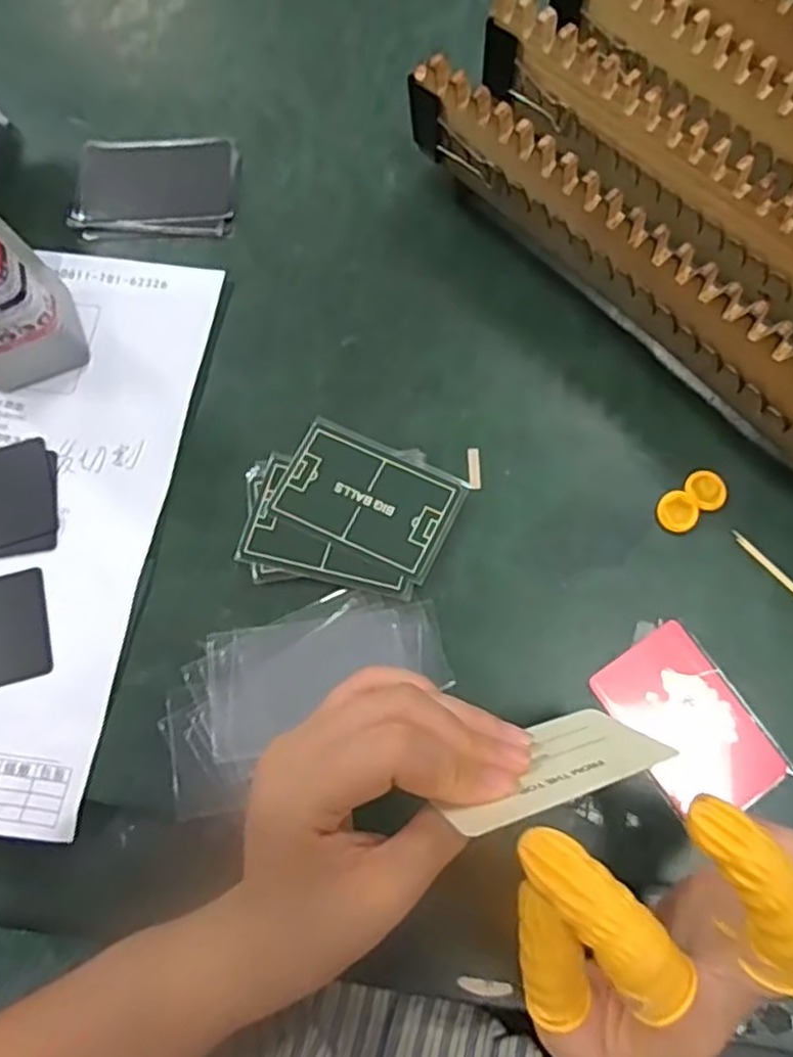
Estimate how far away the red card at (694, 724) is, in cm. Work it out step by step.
Edges: (632, 644), (749, 807)
True span ≈ 9.5 cm
Span in pixels = √((749 − 632)² + (807 − 644)²) = 201 px
Focal length ≈ 690 px
Depth = focal length × true span / span in pixels = 690 × 9.5 / 201 = 32.6 cm
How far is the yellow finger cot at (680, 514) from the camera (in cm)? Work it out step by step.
Edges: (654, 512), (700, 512)
True span ≈ 2.3 cm
Span in pixels = 700 − 654 = 46 px
Depth = focal length × true span / span in pixels = 690 × 2.3 / 46 = 34.5 cm
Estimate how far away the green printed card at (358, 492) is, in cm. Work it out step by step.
Edges: (291, 459), (446, 536)
True span ≈ 8.7 cm
Span in pixels = √((446 − 291)² + (536 − 459)²) = 173 px
Depth = focal length × true span / span in pixels = 690 × 8.7 / 173 = 34.7 cm
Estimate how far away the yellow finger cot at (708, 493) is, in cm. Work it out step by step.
Edges: (692, 471), (721, 508)
True span ≈ 2.4 cm
Span in pixels = √((721 − 692)² + (508 − 471)²) = 47 px
Depth = focal length × true span / span in pixels = 690 × 2.4 / 47 = 35.2 cm
